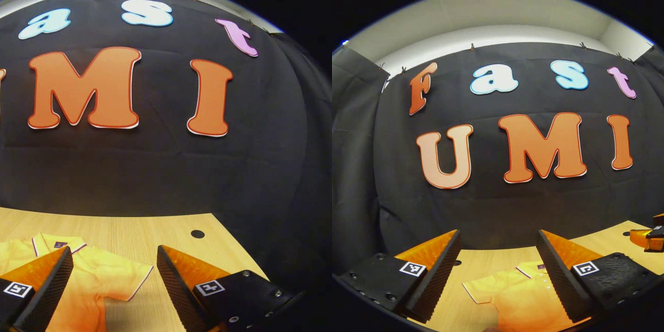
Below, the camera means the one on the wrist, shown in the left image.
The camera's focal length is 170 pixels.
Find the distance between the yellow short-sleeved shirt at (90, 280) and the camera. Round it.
26 cm.
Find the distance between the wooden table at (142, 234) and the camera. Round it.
50 cm.
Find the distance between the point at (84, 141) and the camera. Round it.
45 cm.
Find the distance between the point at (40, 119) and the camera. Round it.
38 cm.
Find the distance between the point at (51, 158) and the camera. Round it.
44 cm.
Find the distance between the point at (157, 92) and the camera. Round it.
44 cm.
